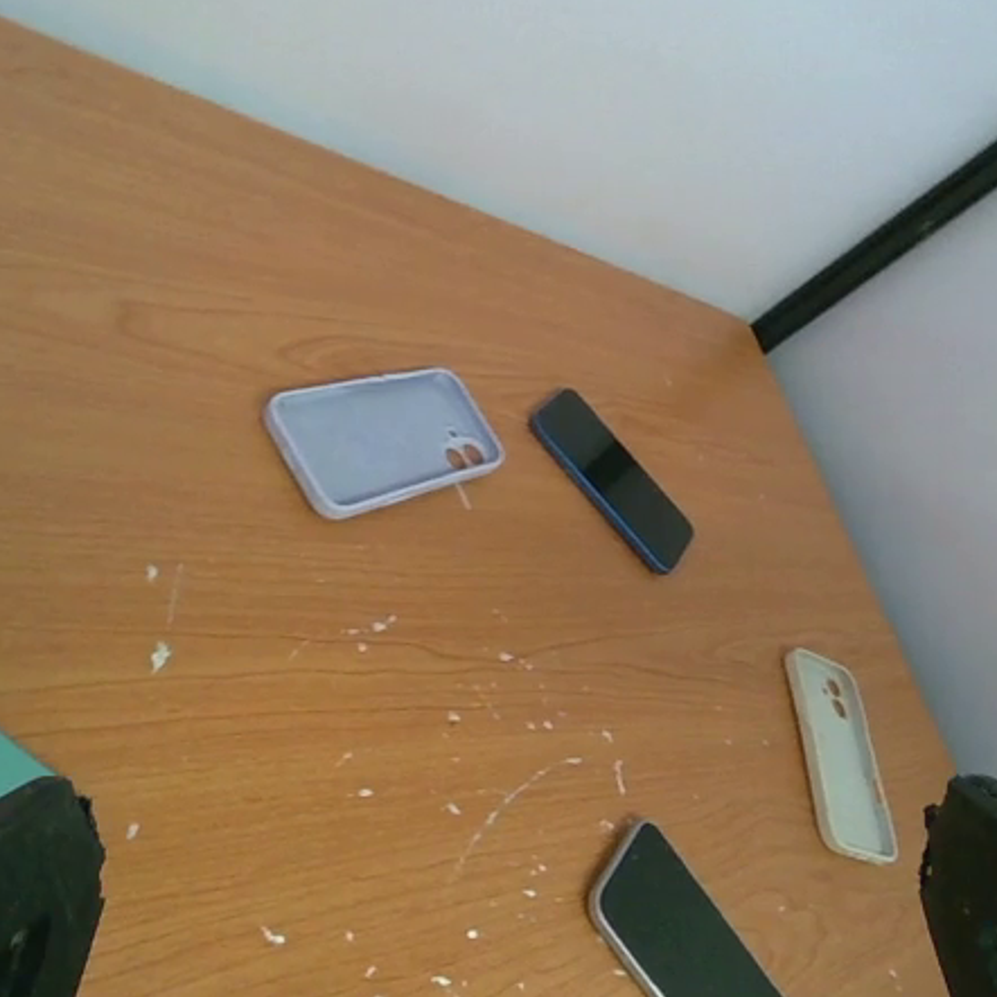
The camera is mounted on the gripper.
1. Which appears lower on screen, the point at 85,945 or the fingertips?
the point at 85,945
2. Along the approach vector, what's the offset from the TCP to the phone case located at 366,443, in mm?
approx. 397 mm
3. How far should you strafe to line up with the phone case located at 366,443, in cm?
left: 8.0 cm
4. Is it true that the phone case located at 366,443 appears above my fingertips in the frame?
yes
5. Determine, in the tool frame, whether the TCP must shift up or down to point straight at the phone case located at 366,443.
down
